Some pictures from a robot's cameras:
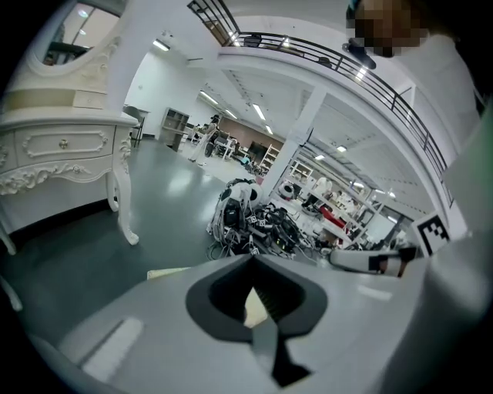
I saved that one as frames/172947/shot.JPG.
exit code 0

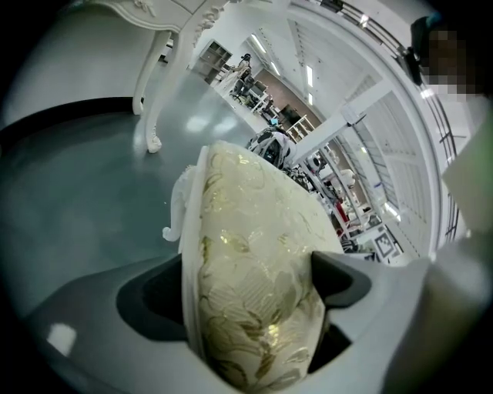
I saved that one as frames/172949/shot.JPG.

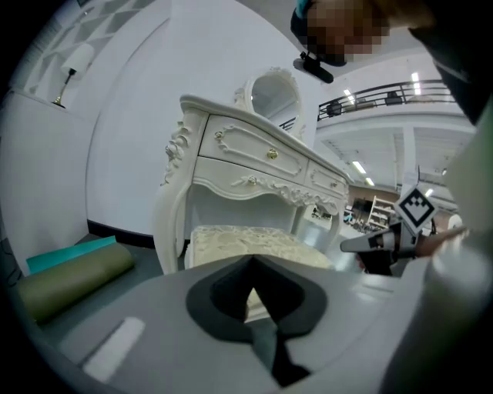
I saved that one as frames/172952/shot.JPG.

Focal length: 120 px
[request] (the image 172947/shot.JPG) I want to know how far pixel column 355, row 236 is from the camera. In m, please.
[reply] 2.17
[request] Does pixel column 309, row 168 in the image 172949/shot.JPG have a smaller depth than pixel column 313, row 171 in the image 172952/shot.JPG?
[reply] no
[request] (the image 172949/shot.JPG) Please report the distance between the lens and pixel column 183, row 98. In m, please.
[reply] 1.01
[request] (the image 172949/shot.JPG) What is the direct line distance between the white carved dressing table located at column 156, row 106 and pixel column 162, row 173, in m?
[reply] 0.30
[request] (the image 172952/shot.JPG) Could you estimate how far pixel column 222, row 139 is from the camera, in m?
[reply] 0.27
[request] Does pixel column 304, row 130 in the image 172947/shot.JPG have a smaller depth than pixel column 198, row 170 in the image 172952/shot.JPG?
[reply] no
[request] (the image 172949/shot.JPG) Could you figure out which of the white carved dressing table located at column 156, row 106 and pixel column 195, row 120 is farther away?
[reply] pixel column 195, row 120
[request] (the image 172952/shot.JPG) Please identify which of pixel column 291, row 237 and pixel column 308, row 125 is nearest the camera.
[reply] pixel column 291, row 237
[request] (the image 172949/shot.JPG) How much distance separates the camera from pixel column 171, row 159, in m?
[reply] 0.55
